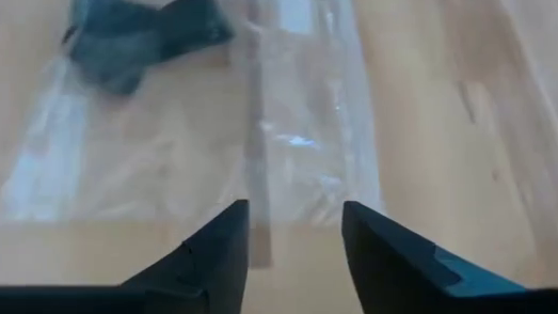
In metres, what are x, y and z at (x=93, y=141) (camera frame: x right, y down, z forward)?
(-0.084, -0.007, 0.153)

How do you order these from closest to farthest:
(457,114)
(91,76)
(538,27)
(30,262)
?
(30,262)
(91,76)
(457,114)
(538,27)

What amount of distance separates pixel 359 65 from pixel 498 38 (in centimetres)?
10.5

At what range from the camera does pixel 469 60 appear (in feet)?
0.707

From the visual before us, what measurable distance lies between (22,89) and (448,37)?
0.238 metres

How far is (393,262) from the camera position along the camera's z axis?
7.4cm

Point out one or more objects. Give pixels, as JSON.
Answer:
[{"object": "clear bag", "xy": [303, 103]}]

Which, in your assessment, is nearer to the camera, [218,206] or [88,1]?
[218,206]

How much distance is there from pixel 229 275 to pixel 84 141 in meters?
0.114

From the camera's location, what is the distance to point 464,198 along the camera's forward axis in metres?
0.178

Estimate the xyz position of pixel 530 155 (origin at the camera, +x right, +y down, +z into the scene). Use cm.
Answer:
(14.0, -0.1, 19.6)

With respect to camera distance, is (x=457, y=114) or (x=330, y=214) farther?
(x=457, y=114)

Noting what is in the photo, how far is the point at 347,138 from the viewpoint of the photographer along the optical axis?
178mm

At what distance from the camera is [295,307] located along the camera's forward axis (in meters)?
0.143

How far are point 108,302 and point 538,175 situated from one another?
0.224m

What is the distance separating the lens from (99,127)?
6.15 inches

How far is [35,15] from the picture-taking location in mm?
172

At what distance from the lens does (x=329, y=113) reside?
7.17 inches
